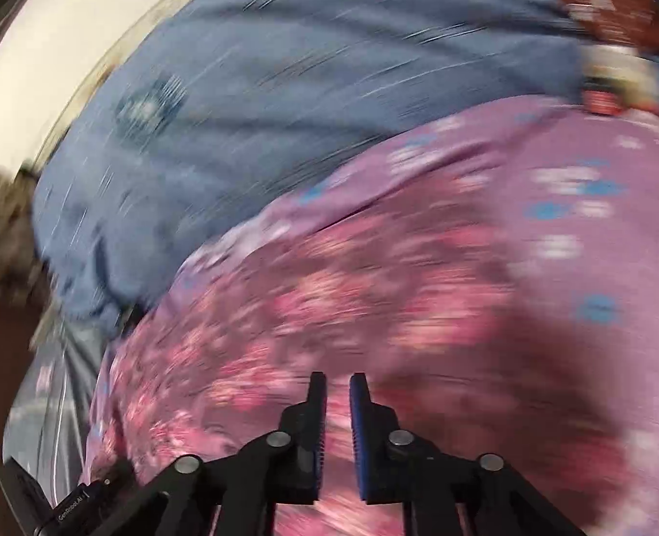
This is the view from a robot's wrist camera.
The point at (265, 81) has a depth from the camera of 0.34 m.
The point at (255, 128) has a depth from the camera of 0.37 m.
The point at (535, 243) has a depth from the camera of 0.18 m.
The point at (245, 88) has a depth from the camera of 0.35 m.
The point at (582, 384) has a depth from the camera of 0.11 m.
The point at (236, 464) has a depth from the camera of 0.06 m.
